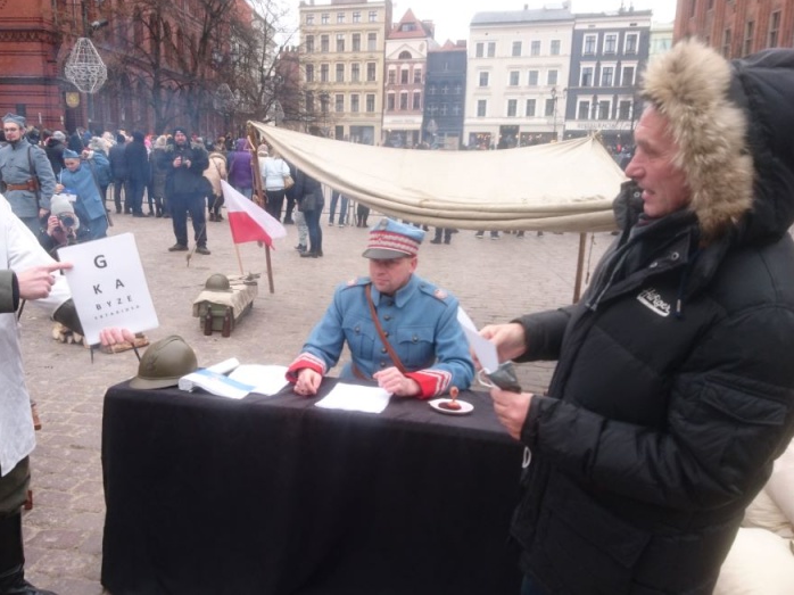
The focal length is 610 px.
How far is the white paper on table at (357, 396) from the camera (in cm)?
266.8
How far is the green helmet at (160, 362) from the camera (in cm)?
279.9
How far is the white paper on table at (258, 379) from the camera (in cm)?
299.6
